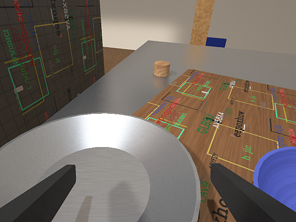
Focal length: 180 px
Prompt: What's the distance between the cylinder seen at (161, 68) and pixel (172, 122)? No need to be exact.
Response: Roughly 18 centimeters

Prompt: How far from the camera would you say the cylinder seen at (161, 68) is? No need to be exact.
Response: Roughly 39 centimeters

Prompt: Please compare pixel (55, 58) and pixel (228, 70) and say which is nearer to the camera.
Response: Pixel (228, 70)

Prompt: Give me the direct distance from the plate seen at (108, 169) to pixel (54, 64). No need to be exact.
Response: Roughly 49 centimeters

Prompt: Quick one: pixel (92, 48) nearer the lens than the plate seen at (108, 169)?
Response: No

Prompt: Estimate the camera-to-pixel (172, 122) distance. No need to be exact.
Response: Roughly 25 centimeters

